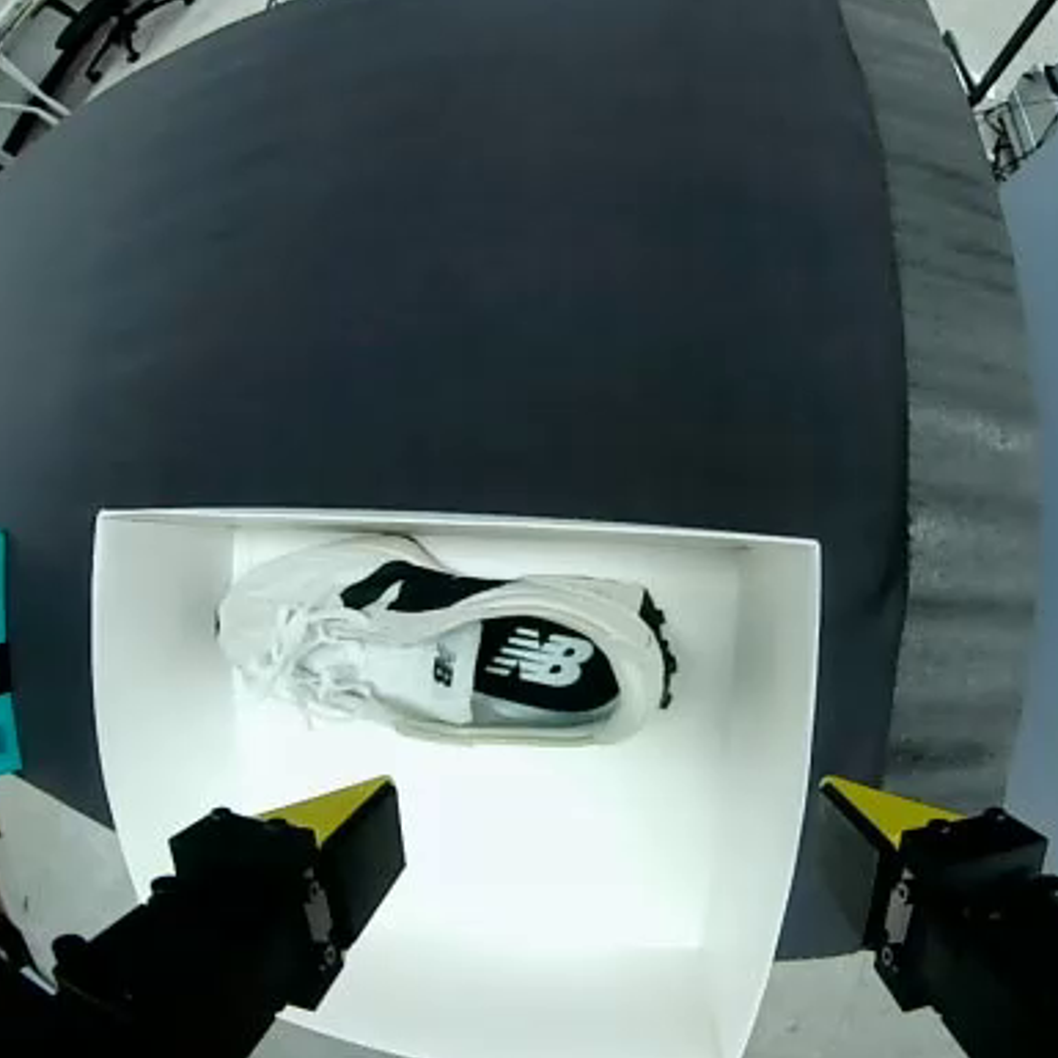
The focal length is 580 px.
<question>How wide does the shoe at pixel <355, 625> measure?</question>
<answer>approx. 9.0 centimetres</answer>
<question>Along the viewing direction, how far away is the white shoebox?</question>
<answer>approx. 36.6 centimetres</answer>
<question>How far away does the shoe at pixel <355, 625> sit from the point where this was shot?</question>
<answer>approx. 28.8 centimetres</answer>
